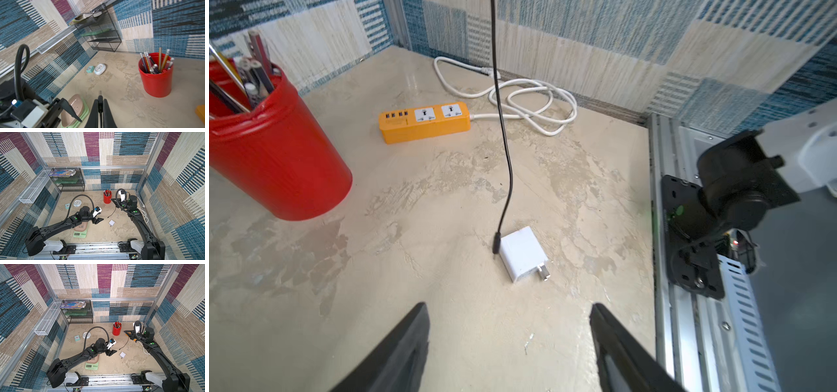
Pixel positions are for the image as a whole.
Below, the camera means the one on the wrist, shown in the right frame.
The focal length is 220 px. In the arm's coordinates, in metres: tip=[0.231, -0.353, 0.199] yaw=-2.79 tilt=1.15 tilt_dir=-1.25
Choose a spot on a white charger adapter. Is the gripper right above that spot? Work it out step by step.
White charger adapter: pixel (523, 254)
Going straight down, the gripper lands at: (499, 353)
Error right in the image ≈ 0.025 m
Error up in the image ≈ 0.095 m
Image right, in the arm's axes = (cos(yaw), sin(yaw)) = (cos(-2.79), sin(-2.79)) = (-0.939, -0.344)
Image up, in the arm's axes = (-sin(yaw), cos(yaw)) = (0.344, -0.939)
Move = error right × image right + error up × image up = 0.025 × (-0.939, -0.344) + 0.095 × (0.344, -0.939) = (0.009, -0.098) m
Goal = tip + move = (0.231, -0.353) + (0.009, -0.098) = (0.240, -0.451) m
Distance to move = √(0.009² + (-0.098)²) = 0.098 m
Lined up (within 0.02 m)? 0.098 ≥ 0.02, so no
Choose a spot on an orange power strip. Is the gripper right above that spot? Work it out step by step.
Orange power strip: pixel (427, 122)
Going straight down, the gripper lands at: (499, 353)
Error right in the image ≈ -0.147 m
Error up in the image ≈ 0.323 m
Image right, in the arm's axes = (cos(yaw), sin(yaw)) = (cos(-2.79), sin(-2.79)) = (-0.939, -0.344)
Image up, in the arm's axes = (-sin(yaw), cos(yaw)) = (0.344, -0.939)
Move = error right × image right + error up × image up = -0.147 × (-0.939, -0.344) + 0.323 × (0.344, -0.939) = (0.249, -0.253) m
Goal = tip + move = (0.231, -0.353) + (0.249, -0.253) = (0.480, -0.606) m
Distance to move = √(0.249² + (-0.253)²) = 0.355 m
Lined up (within 0.02 m)? 0.355 ≥ 0.02, so no
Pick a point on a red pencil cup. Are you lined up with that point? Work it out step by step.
Red pencil cup: pixel (270, 153)
Going straight down, the gripper lands at: (499, 353)
Error right in the image ≈ -0.248 m
Error up in the image ≈ 0.151 m
Image right, in the arm's axes = (cos(yaw), sin(yaw)) = (cos(-2.79), sin(-2.79)) = (-0.939, -0.344)
Image up, in the arm's axes = (-sin(yaw), cos(yaw)) = (0.344, -0.939)
Move = error right × image right + error up × image up = -0.248 × (-0.939, -0.344) + 0.151 × (0.344, -0.939) = (0.285, -0.056) m
Goal = tip + move = (0.231, -0.353) + (0.285, -0.056) = (0.516, -0.409) m
Distance to move = √(0.285² + (-0.056)²) = 0.290 m
Lined up (within 0.02 m)? 0.290 ≥ 0.02, so no
